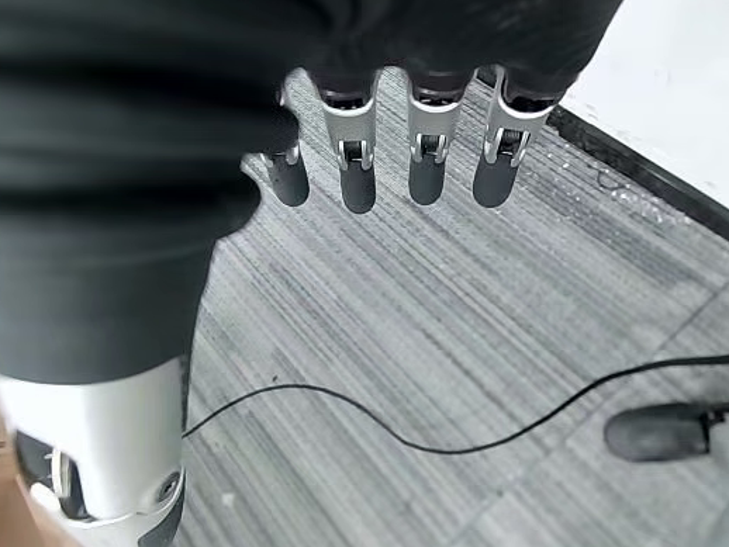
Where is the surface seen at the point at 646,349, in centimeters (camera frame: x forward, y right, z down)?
(57.1, 34.8, 9.5)

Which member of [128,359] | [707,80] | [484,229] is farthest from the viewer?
[484,229]

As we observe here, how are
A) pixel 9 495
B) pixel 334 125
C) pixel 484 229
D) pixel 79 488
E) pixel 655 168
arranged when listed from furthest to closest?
pixel 9 495 → pixel 484 229 → pixel 655 168 → pixel 334 125 → pixel 79 488

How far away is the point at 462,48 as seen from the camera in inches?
3.10

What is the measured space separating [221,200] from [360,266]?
703 mm

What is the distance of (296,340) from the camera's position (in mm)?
801

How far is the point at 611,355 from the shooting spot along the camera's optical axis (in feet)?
1.92

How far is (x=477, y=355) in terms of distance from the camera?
25.78 inches

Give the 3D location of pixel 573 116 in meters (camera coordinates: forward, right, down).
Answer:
(0.632, 0.277, -0.210)

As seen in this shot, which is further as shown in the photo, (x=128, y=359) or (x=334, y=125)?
(x=334, y=125)

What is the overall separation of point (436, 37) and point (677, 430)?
611 millimetres

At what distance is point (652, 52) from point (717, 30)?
0.06 metres

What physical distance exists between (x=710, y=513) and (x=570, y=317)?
0.27 m

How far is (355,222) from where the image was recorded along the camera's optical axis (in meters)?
0.78

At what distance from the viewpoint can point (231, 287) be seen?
0.89 metres

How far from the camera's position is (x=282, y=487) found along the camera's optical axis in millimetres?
772

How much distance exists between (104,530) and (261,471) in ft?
2.55

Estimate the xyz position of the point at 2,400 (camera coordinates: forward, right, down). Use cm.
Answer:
(6.6, -5.7, 2.0)

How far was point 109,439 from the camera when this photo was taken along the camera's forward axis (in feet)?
0.23

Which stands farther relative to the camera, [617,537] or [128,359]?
[617,537]

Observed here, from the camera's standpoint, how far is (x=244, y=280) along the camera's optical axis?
87.8cm

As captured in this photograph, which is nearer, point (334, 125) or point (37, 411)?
point (37, 411)

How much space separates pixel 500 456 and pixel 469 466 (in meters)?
0.05
